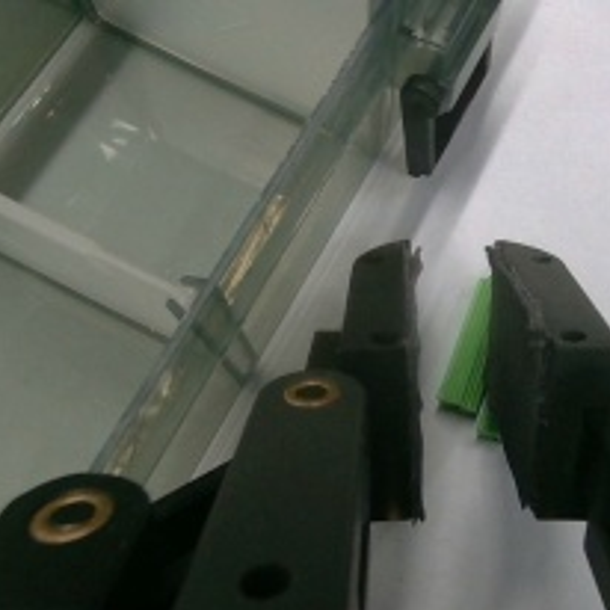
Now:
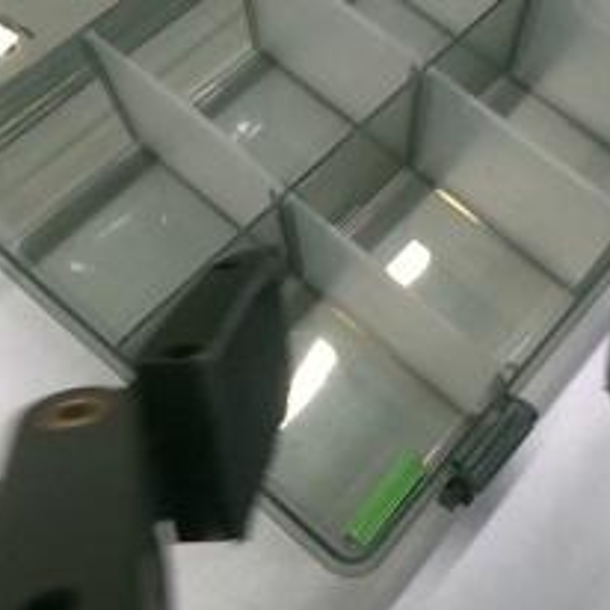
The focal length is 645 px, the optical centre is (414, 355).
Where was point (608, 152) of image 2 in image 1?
[279, 116]
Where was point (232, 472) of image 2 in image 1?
on the gripper
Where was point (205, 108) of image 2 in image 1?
out of view
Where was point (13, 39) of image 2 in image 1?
out of view
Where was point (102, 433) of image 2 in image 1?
on the gripper
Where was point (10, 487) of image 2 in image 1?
on the gripper
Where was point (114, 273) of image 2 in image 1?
out of view
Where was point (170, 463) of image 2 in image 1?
on the gripper
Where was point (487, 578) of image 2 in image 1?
out of view
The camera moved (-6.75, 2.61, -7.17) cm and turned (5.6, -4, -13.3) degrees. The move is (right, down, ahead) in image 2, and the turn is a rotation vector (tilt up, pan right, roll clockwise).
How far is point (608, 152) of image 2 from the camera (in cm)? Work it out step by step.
Same point in image 1: (279, 116)
Lens distortion: small
Without the rotation = (279, 116) rotated by (-5.6, 4, 13.3) degrees = (377, 168)
Disparity in x = 377 - 608 = -231 px
Pixels from centre = 377 - 414 = -37 px
Depth = (focal length * move right - pixels from centre * move ahead) / disparity = (645 * (-6.75) - (-37) * (-7.17)) / (-231) = (-4353.75 - 265.29) / (-231) = -4619.04 / (-231) = 20.0 cm
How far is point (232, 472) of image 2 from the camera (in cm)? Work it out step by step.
Same point in image 1: it moves with the camera, so can't triangulate
Estimated depth: about 8.1 cm
